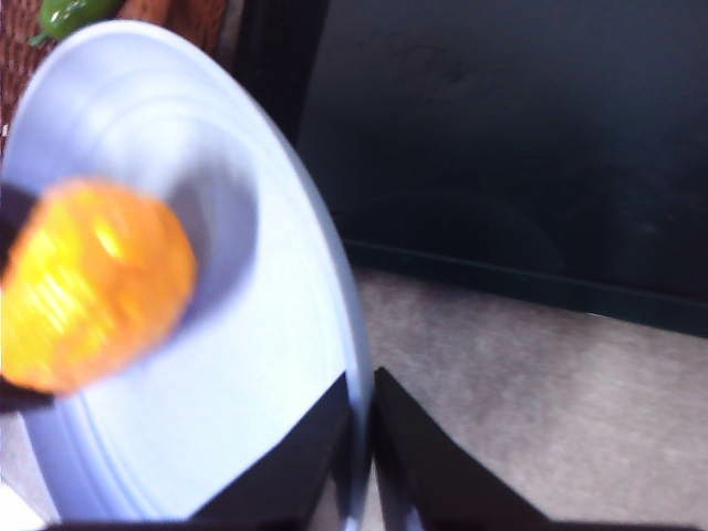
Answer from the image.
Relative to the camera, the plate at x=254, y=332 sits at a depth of 15.1 cm.
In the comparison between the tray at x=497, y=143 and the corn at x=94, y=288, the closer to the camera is the corn.
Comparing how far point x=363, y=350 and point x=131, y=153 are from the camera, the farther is point x=131, y=153.
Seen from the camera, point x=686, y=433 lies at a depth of 15.4 cm.
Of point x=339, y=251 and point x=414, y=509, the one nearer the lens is point x=414, y=509.
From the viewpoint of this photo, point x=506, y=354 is 18.7 cm away.
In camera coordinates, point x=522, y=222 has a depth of 18.6 cm.
